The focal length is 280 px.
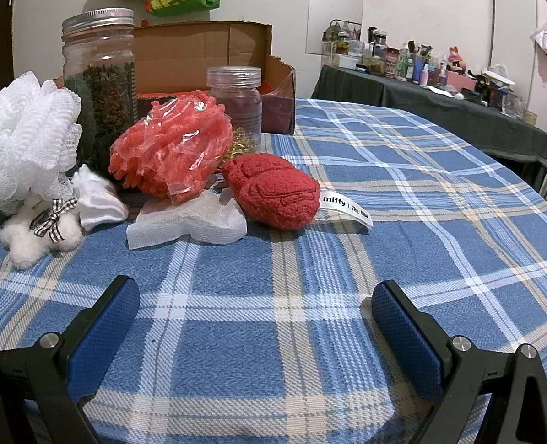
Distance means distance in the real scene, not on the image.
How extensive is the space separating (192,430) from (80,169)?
0.525ft

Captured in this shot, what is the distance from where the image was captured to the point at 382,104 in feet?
2.501

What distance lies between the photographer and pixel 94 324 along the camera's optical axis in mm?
69

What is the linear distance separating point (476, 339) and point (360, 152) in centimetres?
21.8

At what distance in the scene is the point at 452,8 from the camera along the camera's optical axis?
1.081 metres

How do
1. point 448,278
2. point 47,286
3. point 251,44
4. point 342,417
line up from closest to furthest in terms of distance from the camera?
point 342,417 → point 47,286 → point 448,278 → point 251,44

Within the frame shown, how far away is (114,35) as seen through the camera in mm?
136

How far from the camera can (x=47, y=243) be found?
115 millimetres

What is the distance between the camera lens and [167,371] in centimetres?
8.1

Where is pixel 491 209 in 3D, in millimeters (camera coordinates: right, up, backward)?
(185, 7, -187)

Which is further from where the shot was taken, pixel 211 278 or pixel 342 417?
pixel 211 278

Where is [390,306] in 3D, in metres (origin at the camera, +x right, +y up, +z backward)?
(0.044, -0.032, -0.096)

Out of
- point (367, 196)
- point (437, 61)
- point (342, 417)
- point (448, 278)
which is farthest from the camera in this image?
point (437, 61)

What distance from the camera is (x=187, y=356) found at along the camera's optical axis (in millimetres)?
87

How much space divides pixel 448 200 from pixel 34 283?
0.277 m

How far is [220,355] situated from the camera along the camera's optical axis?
0.292ft

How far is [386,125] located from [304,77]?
3.653ft

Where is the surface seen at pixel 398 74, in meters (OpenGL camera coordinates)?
(0.639, 0.717, -1.173)

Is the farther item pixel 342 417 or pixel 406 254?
pixel 406 254

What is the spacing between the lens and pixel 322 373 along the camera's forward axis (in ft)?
0.282

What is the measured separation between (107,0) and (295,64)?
1068mm

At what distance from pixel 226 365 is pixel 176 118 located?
0.124m

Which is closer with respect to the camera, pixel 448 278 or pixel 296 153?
pixel 448 278
